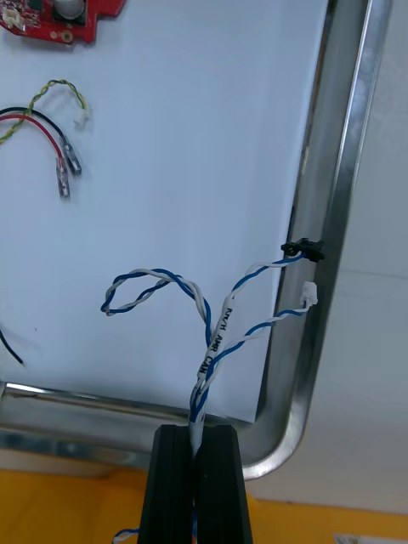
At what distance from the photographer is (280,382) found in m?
0.20

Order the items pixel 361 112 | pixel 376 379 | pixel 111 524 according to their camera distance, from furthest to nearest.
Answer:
pixel 376 379, pixel 111 524, pixel 361 112

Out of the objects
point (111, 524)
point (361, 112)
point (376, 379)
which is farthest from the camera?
point (376, 379)

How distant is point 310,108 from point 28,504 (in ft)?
0.93

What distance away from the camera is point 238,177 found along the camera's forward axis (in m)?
0.20

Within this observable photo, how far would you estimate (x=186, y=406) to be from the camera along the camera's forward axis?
0.704 feet

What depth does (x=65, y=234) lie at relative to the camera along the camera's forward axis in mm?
201

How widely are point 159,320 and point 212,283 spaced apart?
40mm

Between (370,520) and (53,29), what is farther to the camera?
(370,520)

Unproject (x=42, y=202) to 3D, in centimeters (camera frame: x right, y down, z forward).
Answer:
(-9.2, -4.1, 19.9)

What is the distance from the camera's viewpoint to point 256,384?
21.1 cm

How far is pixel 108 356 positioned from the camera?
0.21 m

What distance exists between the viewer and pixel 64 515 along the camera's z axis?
0.19m

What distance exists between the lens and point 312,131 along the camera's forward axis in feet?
0.62

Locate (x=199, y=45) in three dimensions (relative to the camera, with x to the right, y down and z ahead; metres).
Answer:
(0.001, -0.127, 0.187)

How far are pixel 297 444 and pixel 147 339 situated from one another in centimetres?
10.5

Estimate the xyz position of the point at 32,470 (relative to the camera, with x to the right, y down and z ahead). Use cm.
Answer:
(-11.1, 13.5, 22.5)

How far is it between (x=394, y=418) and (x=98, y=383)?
19.5cm

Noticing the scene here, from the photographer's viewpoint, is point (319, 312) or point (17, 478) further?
point (17, 478)

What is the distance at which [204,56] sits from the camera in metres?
0.19

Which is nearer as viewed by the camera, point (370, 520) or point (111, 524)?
point (111, 524)

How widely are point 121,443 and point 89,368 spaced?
49mm

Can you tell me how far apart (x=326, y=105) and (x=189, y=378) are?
17.7cm
